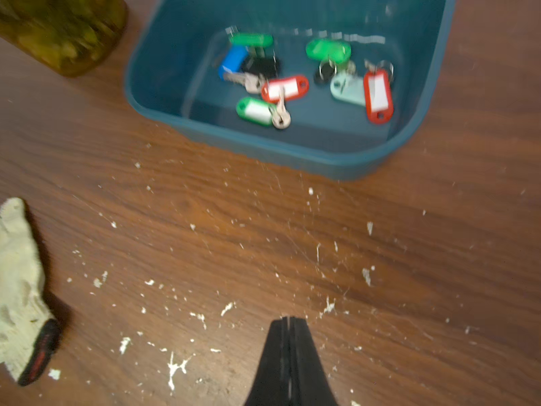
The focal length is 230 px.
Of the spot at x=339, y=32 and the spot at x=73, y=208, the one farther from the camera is the spot at x=73, y=208.
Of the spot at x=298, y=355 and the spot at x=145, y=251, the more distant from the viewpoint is the spot at x=145, y=251.
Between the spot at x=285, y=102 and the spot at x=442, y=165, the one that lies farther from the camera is the spot at x=285, y=102.
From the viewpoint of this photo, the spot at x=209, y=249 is 0.225 m away.
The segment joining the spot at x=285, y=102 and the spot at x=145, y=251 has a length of 0.210 m.
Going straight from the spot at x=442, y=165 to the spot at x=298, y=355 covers 0.194 m.
